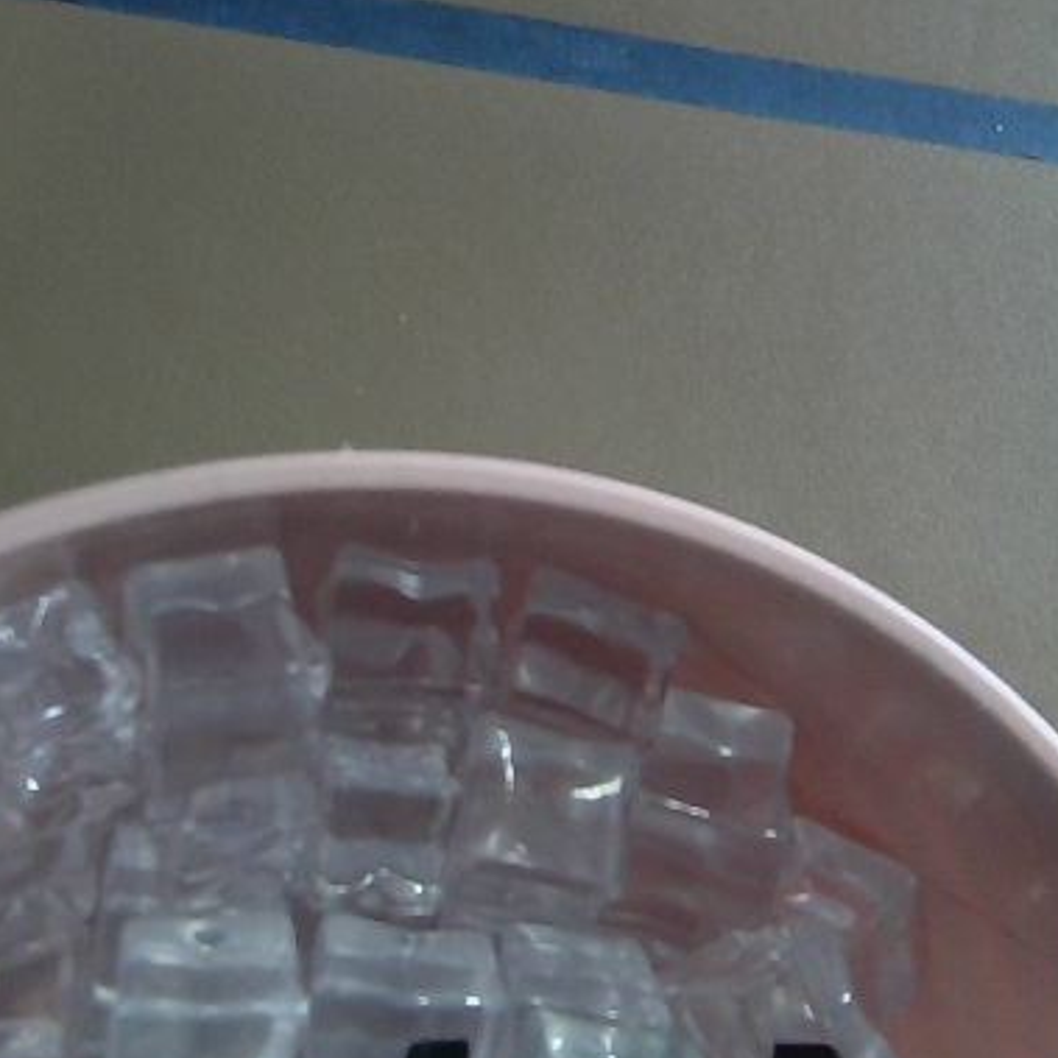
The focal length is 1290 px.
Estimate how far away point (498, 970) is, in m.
0.168
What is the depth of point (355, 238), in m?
0.215
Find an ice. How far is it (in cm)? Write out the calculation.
Location: (392, 989)
Opposite edges: (312, 1002), (489, 1023)
Size in the image = √((489 - 312)² + (1023 - 1002)²) = 178 px
Actual size ≈ 2.3 cm
Distance from the camera = focal length × actual size / size in the image = 1290 × 2.3 / 178 = 16.7 cm
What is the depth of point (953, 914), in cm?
17.8
